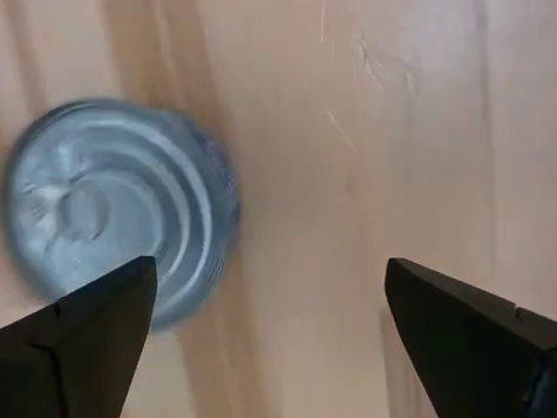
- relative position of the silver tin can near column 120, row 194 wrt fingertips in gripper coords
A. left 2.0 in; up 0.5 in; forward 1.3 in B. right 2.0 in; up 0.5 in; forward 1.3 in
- A
